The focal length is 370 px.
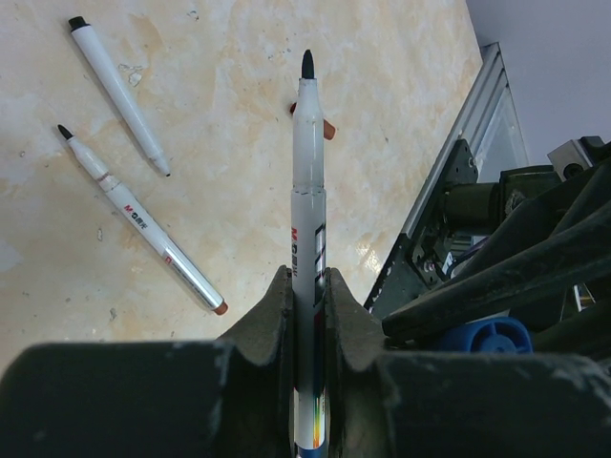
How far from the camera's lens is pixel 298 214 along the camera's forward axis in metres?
0.103

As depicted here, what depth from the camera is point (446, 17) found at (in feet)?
1.510

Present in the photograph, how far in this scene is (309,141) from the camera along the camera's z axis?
97mm

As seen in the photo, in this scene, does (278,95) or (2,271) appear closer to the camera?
(2,271)

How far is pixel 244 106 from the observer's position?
252 millimetres

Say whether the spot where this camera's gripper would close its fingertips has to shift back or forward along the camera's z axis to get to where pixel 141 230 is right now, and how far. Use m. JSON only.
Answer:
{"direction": "forward", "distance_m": 0.049}

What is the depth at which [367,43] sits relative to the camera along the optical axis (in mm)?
345

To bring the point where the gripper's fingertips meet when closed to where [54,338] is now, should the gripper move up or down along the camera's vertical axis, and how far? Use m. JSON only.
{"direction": "down", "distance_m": 0.033}

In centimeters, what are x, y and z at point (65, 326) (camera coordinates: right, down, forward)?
(-12.0, 4.8, 18.1)

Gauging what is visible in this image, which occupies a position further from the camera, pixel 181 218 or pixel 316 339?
pixel 181 218

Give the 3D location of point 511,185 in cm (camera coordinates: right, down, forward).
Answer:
(20.5, -4.5, 37.8)

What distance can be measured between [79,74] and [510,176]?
37.7 centimetres

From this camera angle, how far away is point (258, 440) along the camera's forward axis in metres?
0.061

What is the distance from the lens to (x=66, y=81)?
0.582 ft

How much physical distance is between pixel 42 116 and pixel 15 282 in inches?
3.03

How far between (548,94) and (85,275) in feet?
2.319

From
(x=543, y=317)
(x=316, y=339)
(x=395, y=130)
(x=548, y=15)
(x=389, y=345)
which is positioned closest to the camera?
(x=389, y=345)

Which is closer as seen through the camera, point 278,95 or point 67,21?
point 67,21

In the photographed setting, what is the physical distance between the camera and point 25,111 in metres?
0.167

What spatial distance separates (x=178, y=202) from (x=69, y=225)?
2.28 inches

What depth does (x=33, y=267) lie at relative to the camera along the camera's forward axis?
171mm

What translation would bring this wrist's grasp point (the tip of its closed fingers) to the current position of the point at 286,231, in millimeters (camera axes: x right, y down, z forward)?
(-19, -18, 135)

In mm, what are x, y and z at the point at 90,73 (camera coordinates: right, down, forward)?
(-110, -78, 184)

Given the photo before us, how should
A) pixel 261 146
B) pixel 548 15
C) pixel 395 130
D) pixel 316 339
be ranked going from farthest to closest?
pixel 548 15 > pixel 395 130 > pixel 261 146 > pixel 316 339

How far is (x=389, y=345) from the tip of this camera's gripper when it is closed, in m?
0.075

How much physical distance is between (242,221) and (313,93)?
16.9 cm

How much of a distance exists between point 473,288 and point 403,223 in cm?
34.0
